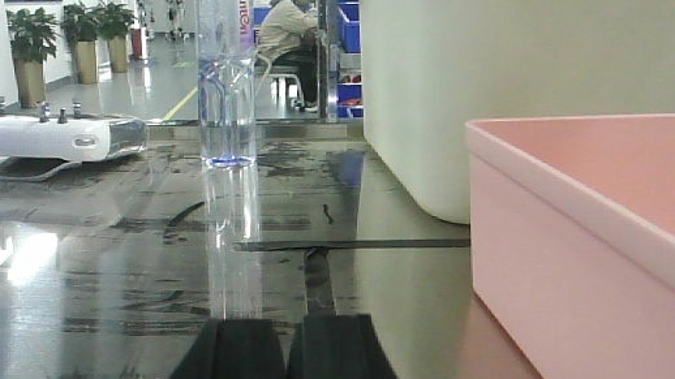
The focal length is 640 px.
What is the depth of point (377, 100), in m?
0.641
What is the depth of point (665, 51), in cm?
43.5
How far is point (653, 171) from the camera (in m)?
0.378
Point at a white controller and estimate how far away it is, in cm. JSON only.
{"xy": [55, 138], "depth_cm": 61.0}
